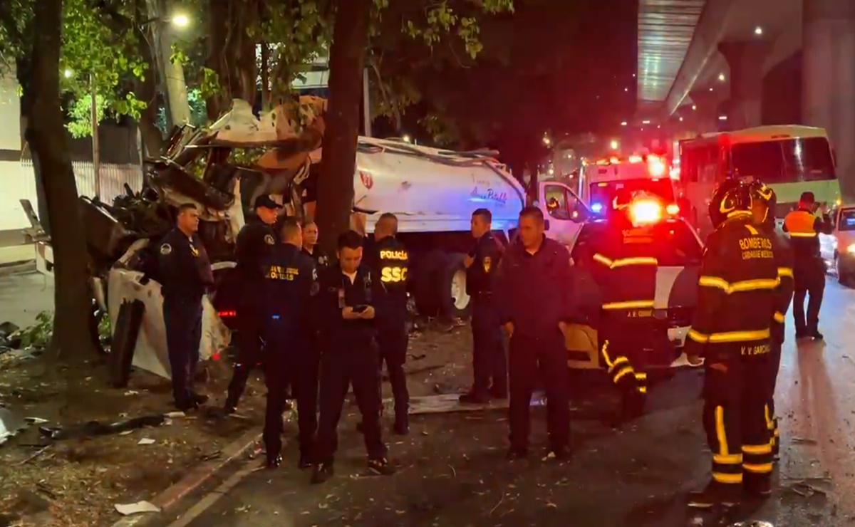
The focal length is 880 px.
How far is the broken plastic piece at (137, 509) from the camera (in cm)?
558.6
